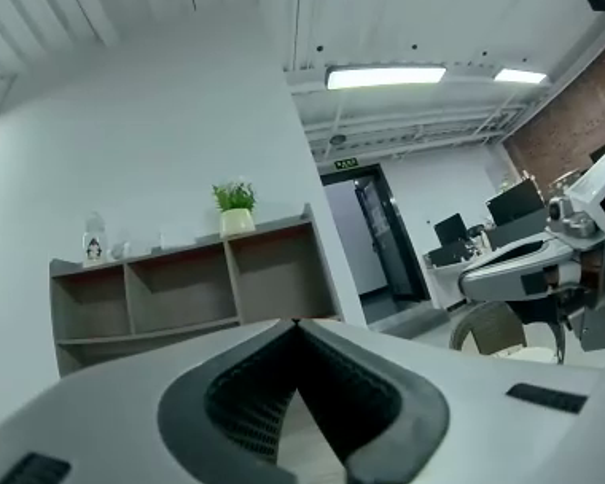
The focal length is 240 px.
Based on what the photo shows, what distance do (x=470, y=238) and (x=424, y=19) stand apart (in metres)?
2.449

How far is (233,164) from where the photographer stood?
0.849 m

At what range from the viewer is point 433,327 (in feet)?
9.906

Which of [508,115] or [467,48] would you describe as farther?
[508,115]

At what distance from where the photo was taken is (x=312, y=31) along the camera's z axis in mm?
1495

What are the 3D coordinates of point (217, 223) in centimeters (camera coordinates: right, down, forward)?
(-29.3, -5.8, 79.8)

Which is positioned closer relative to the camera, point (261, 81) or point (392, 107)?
point (261, 81)

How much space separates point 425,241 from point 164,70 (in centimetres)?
385.7

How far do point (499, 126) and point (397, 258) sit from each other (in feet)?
11.896

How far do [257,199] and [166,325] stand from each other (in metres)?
0.522

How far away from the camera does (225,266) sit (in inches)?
30.15

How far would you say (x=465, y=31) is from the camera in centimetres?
163.9

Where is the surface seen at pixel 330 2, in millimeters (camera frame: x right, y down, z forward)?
(219, -1787, 1258)

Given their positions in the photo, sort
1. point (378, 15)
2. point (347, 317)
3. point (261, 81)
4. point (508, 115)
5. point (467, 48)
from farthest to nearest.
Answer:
1. point (508, 115)
2. point (467, 48)
3. point (378, 15)
4. point (261, 81)
5. point (347, 317)

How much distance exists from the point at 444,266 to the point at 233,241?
10.647ft

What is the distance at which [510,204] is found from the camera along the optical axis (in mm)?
1868

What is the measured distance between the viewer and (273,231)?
0.699 meters

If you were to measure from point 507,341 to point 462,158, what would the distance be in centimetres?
413.2

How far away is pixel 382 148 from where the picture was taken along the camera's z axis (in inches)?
141.09

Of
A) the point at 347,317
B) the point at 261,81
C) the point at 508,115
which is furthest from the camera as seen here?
the point at 508,115

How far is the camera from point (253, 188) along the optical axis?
0.837m

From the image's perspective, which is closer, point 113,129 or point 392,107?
point 113,129

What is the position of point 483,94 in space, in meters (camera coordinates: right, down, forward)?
(2.870, -2.190, 2.766)
